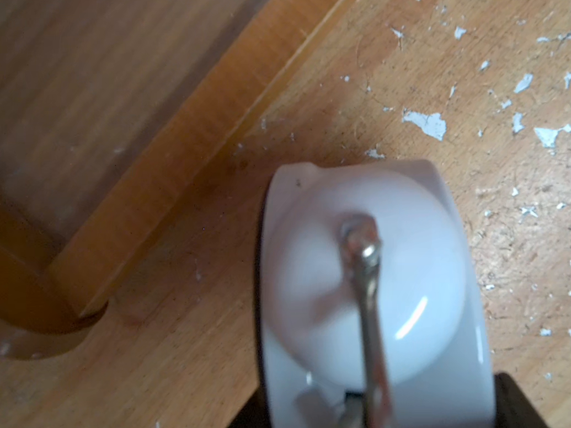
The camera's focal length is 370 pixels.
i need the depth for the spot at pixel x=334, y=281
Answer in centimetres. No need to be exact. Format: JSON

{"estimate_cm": 7}

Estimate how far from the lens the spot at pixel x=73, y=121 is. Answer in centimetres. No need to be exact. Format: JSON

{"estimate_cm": 16}

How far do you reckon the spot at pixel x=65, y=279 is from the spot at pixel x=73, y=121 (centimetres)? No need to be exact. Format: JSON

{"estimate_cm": 5}

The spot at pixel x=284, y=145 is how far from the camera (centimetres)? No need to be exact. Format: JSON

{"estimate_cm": 15}

